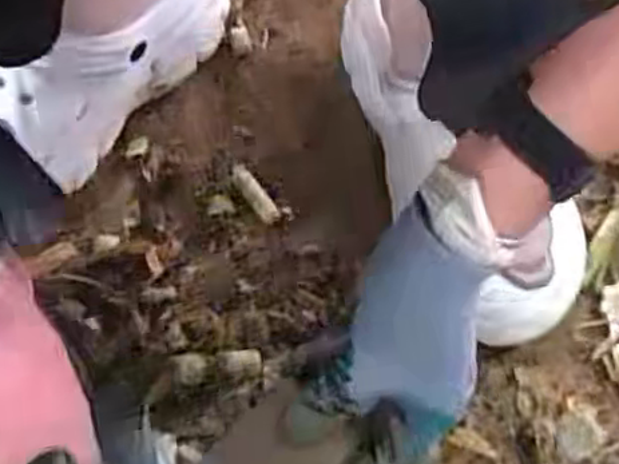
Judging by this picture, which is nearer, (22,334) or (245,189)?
(22,334)

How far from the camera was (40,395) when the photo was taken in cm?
41.0

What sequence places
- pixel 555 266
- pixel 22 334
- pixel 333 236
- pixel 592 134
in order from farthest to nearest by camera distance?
1. pixel 333 236
2. pixel 555 266
3. pixel 22 334
4. pixel 592 134

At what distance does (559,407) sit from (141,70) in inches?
13.43

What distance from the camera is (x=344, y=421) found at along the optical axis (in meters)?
0.46

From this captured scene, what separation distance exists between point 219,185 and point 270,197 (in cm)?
3.6

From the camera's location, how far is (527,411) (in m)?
0.51

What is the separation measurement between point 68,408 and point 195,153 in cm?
22.7

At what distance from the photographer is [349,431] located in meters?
0.46

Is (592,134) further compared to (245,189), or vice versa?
(245,189)

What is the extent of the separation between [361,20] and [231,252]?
0.18 metres

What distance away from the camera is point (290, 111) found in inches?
24.04

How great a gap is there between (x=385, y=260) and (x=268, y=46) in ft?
0.90

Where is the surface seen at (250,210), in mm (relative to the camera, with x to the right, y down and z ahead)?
(-39, -15, 571)

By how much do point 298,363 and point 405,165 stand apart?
13.7 cm

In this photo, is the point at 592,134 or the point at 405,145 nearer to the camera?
the point at 592,134

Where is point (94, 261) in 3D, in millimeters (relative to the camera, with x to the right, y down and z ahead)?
(-140, 18, 561)

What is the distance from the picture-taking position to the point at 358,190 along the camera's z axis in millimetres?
576

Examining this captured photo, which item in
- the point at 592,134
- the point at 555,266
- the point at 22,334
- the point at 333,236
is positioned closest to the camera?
the point at 592,134

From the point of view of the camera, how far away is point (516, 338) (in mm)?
498

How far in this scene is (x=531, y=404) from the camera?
50.4 cm

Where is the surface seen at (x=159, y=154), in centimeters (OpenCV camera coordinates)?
(-10.3, -5.4, 58.7)

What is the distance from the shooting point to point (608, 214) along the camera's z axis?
0.56m
